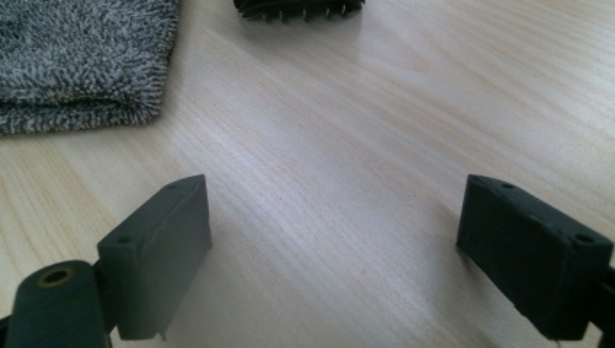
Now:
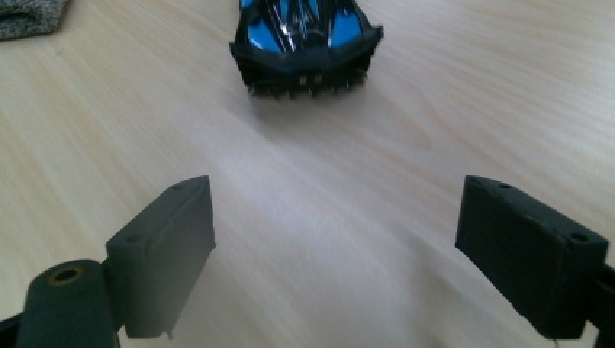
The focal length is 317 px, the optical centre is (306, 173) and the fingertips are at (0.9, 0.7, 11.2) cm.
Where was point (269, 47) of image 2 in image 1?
out of view
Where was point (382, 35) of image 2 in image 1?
out of view
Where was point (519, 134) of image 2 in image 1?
[523, 62]
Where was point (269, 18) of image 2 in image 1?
out of view
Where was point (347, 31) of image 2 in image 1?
out of view
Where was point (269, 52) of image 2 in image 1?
out of view
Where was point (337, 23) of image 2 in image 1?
out of view
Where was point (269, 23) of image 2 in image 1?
out of view
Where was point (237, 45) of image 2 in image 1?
out of view
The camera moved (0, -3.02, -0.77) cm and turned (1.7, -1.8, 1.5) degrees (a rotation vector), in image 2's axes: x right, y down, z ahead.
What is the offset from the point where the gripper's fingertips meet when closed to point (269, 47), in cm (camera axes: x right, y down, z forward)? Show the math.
In image 1: out of view, so can't triangulate
Estimated depth ~ 14.7 cm
Right of the camera = (x - centre x) * depth / focal length = (269 - 306) * 14.7 / 317 = -1.7 cm
Down from the camera = (y - centre y) * depth / focal length = (47 - 173) * 14.7 / 317 = -5.8 cm
Offset = (right, down, depth) - fingertips = (-1.7, -5.8, 14.7) - (0.9, 0.7, 11.2) = (-2.6, -6.5, 3.5) cm
Between the fingers? no
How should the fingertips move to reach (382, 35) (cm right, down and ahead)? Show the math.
In image 1: out of view, so can't triangulate
Estimated depth ~ 15.2 cm
Right of the camera = (x - centre x) * depth / focal length = (382 - 306) * 15.2 / 317 = 3.6 cm
Down from the camera = (y - centre y) * depth / focal length = (35 - 173) * 15.2 / 317 = -6.6 cm
Offset = (right, down, depth) - fingertips = (3.6, -6.6, 15.2) - (0.9, 0.7, 11.2) = (2.7, -7.3, 4.0) cm
Between the fingers? no
